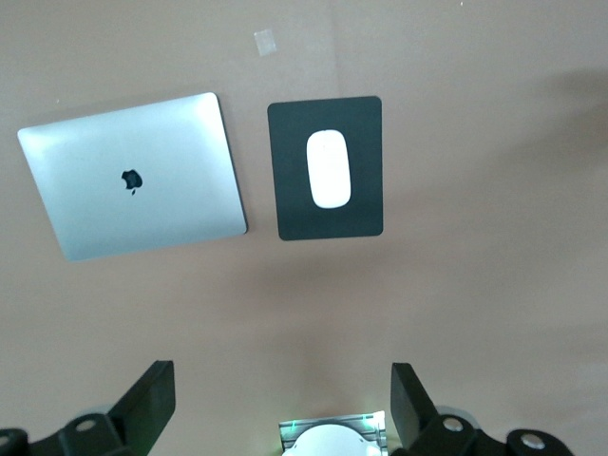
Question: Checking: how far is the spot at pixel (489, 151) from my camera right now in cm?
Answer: 53.8cm

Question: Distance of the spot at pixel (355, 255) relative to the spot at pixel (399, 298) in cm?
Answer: 10.8cm

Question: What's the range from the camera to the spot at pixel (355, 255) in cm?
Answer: 59.0cm

